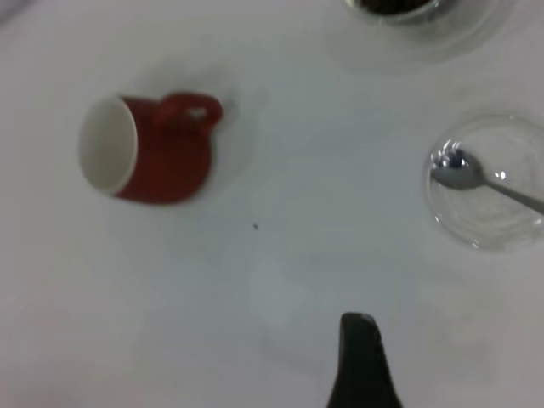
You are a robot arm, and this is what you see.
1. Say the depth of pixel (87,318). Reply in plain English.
Its depth is about 575 mm.
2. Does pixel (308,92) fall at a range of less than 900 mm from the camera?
Yes.
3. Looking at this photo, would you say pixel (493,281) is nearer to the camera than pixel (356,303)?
Yes.
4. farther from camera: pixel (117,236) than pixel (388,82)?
Yes.
